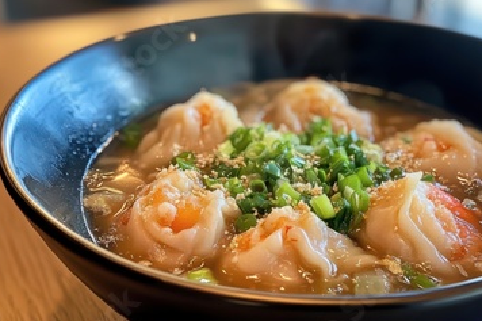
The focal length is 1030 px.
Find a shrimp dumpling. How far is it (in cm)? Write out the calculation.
Position in the image: (294, 255)
Edges: (224, 253), (378, 259)
Apparent size = √((378 − 224)² + (259 − 253)²) = 154 px
Actual size ≈ 4.5 cm
Depth = focal length × actual size / apparent size = 1030 × 4.5 / 154 = 30.1 cm
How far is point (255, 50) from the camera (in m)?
0.40
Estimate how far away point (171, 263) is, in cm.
30.5
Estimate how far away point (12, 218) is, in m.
0.36
